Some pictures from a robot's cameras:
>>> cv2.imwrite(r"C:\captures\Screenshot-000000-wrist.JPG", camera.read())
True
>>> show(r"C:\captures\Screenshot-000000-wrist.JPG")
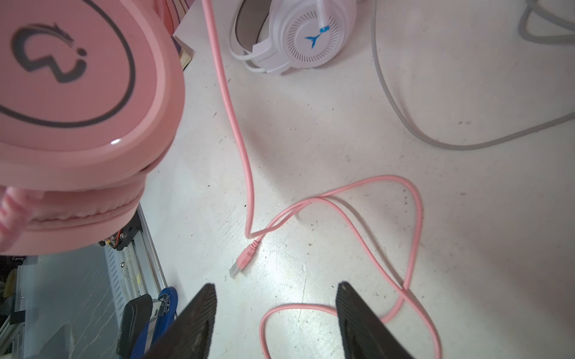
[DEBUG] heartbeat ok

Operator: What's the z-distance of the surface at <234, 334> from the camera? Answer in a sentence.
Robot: Seen from the camera, the surface at <234, 334> lies at a depth of 247 mm.
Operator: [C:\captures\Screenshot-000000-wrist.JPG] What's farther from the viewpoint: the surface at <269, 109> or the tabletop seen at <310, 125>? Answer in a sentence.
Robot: Measured from the camera, the farther of the surface at <269, 109> and the tabletop seen at <310, 125> is the surface at <269, 109>.
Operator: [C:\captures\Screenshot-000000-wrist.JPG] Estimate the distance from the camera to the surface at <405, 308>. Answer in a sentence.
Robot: The surface at <405, 308> has a depth from the camera of 176 mm.
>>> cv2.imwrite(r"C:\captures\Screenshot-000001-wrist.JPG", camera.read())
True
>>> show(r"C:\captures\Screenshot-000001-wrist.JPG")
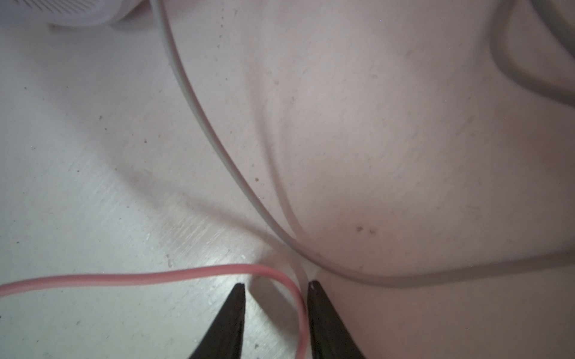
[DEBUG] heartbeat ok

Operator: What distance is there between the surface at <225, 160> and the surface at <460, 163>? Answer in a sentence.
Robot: The distance of the surface at <225, 160> from the surface at <460, 163> is about 107 mm.
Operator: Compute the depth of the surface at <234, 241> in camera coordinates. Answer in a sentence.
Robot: Measured from the camera, the surface at <234, 241> is 106 mm away.
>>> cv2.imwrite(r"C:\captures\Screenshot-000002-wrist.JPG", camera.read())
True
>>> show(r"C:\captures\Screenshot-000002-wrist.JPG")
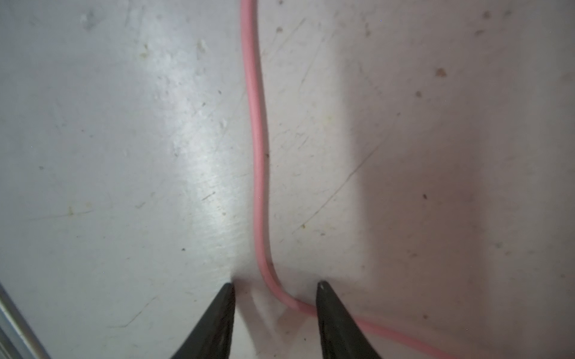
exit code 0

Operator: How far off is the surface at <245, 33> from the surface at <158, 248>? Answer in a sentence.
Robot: The estimated distance from the surface at <245, 33> to the surface at <158, 248> is 94 mm.
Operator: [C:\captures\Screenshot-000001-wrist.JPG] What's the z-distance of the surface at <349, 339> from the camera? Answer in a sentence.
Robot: The surface at <349, 339> is at a depth of 62 mm.
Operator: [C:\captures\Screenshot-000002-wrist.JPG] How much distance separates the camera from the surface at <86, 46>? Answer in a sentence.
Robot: Looking through the camera, the surface at <86, 46> is about 75 mm away.
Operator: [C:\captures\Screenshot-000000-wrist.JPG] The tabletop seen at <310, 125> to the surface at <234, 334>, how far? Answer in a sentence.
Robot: distance from the tabletop seen at <310, 125> to the surface at <234, 334> is roughly 264 mm
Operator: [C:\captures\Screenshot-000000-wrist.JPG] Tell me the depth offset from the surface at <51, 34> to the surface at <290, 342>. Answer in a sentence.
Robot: The depth offset of the surface at <290, 342> relative to the surface at <51, 34> is 142 mm.
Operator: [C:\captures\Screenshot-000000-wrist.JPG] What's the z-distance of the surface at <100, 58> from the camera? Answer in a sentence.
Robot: The range from the camera to the surface at <100, 58> is 80 mm.
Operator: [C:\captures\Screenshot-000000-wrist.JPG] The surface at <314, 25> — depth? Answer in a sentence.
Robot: The depth of the surface at <314, 25> is 215 mm.
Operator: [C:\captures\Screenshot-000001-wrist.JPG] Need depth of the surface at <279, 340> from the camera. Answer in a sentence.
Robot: The range from the camera to the surface at <279, 340> is 100 mm.
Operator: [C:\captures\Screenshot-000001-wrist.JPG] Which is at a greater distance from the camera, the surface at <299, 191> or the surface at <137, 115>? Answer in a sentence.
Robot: For the surface at <299, 191> versus the surface at <137, 115>, the deeper object is the surface at <137, 115>.
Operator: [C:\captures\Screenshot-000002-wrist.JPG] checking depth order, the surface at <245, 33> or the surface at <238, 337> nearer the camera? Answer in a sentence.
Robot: For the surface at <245, 33> versus the surface at <238, 337>, closer to the camera is the surface at <245, 33>.
